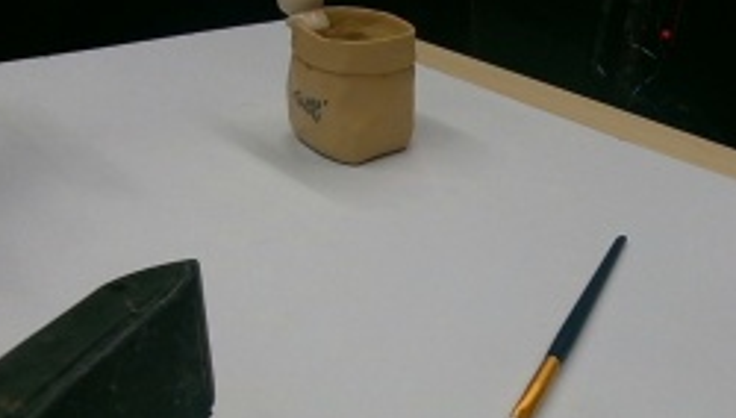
Question: please estimate depth for pixel 154,398
(Unit: inches) Tell me briefly.
Answer: 3.0 inches or so.

Question: What depth does the camera see pixel 154,348 at? (Unit: inches) Tell me briefly.
Answer: Approximately 3.0 inches.

Question: What depth would a depth sensor at the camera report for pixel 549,298? (Unit: inches) Tell me briefly.
Answer: Around 11.1 inches.

Question: Pixel 128,337 and pixel 266,178: which one is nearer to the camera? Tell me briefly.
Answer: Pixel 128,337 is nearer.

Question: For the log: distance between pixel 266,178 and pixel 154,398? (Unit: inches) Tell me briefly.
Answer: I get 12.6 inches.

